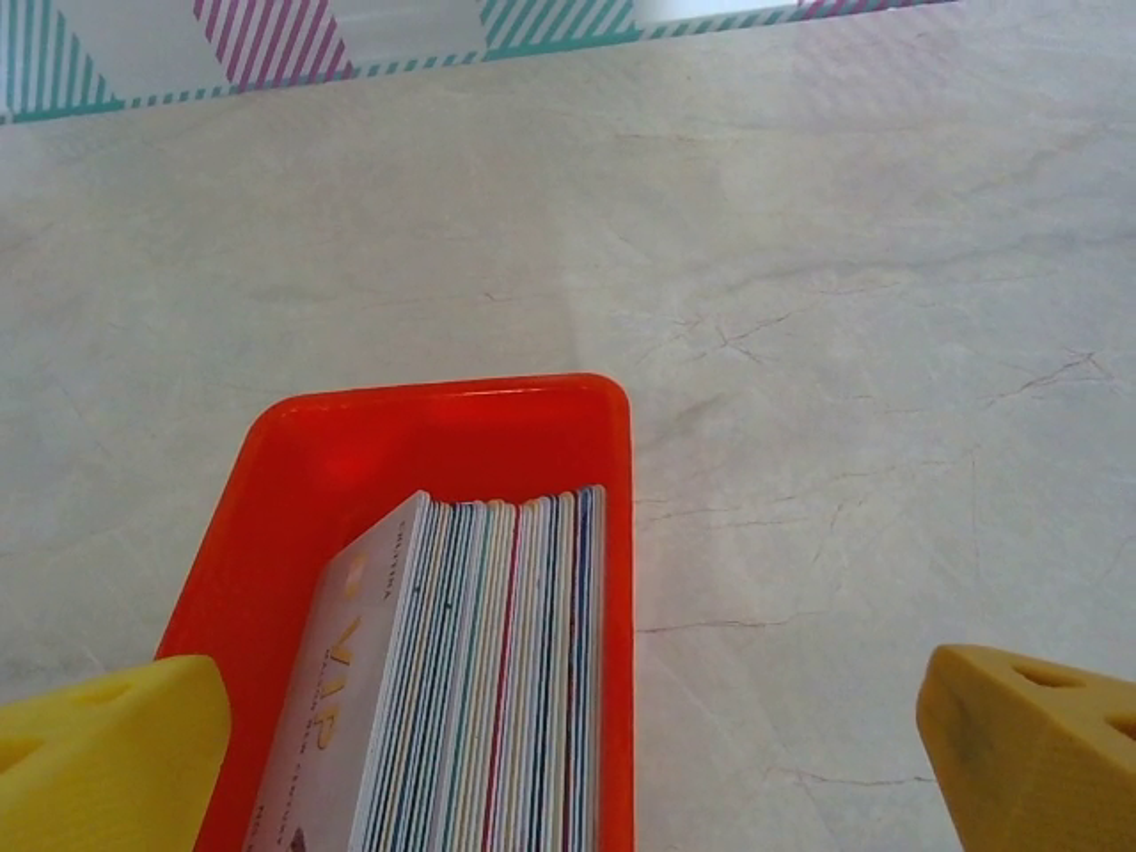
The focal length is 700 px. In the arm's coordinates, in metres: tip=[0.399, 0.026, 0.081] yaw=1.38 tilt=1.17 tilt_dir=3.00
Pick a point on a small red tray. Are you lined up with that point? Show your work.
Small red tray: pixel (329, 460)
Spot straight below the gripper: (593, 755)
Gap right in the picture: about -0.068 m
Gap up in the picture: about 0.079 m
Picture right, in the arm's axes = (cos(yaw), sin(yaw)) = (cos(1.38), sin(1.38)) = (0.190, 0.982)
Picture up, in the arm's axes = (-sin(yaw), cos(yaw)) = (-0.982, 0.190)
Move = gap right * picture right + gap up * picture up = -0.068 * (0.190, 0.982) + 0.079 * (-0.982, 0.190) = (-0.090, -0.052) m
New position = tip + move = (0.399, 0.026) + (-0.090, -0.052) = (0.309, -0.026) m
Distance to move = sqrt((-0.090)^2 + (-0.052)^2) = 0.104 m
Lined up (within 0.02 m)? 0.104 >= 0.02, so no
